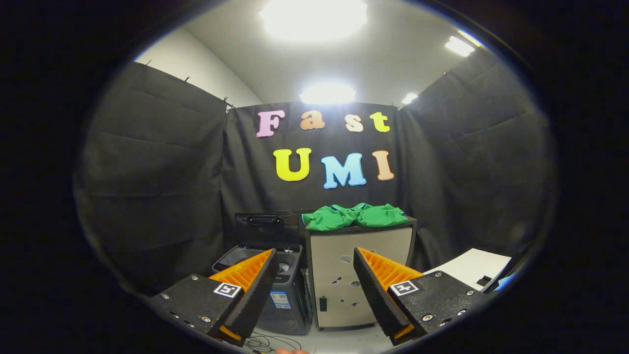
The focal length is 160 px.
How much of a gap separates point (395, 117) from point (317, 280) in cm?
174.7

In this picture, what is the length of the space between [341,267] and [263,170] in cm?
108.2

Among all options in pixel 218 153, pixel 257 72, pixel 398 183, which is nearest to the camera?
pixel 218 153

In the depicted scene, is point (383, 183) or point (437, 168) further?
point (383, 183)

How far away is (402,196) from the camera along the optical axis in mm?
1269

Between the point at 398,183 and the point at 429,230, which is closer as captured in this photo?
the point at 429,230

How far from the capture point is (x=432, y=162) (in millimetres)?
1021

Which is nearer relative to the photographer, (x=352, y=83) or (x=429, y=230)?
(x=429, y=230)

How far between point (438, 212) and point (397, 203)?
0.391m

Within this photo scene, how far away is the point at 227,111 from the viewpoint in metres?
1.249

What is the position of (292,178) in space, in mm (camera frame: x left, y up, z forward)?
(214, 48, 1315)

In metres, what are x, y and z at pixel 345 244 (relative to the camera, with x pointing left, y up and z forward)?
(-0.083, -0.211, 0.450)

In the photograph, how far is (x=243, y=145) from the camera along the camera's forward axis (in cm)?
124.6

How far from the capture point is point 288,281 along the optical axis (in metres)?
0.375

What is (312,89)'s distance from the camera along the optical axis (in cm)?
273.6

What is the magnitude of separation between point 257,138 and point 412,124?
1.440m

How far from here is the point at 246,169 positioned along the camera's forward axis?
4.040 ft

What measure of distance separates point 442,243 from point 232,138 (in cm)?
193.1

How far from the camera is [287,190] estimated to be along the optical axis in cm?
129.3

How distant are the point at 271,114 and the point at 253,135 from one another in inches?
11.97

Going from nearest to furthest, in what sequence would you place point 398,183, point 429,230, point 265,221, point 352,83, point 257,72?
1. point 265,221
2. point 429,230
3. point 398,183
4. point 257,72
5. point 352,83

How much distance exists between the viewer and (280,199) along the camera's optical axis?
1.269m

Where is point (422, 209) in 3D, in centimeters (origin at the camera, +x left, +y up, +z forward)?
(-83.1, -23.1, 106.9)
